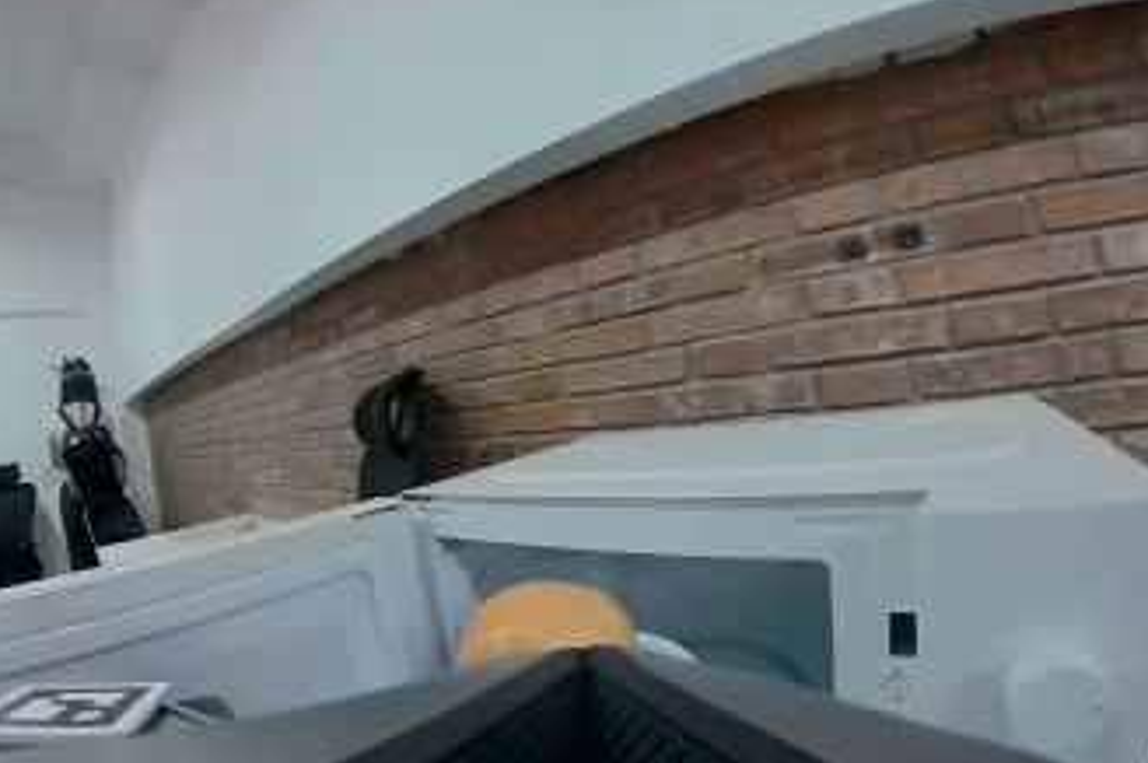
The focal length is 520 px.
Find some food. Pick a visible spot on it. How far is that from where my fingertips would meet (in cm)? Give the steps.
Where the fingertips would meet: at (562, 631), depth ~ 10.7 cm
Food: at (544, 628), depth ~ 24.0 cm
Ahead = object depth - fingertip depth = 24.0 - 10.7 = 13.3 cm
Right of the fingertips ~ -1.8 cm
Down from the fingertips ~ 6.5 cm
Total distance = sqrt(ahead**2 + right**2 + down**2) = sqrt(13.3**2 + (-1.8)**2 + 6.5**2) = 14.9 cm
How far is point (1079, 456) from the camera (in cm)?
18.2
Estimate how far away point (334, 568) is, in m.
0.313
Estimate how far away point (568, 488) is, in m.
0.305
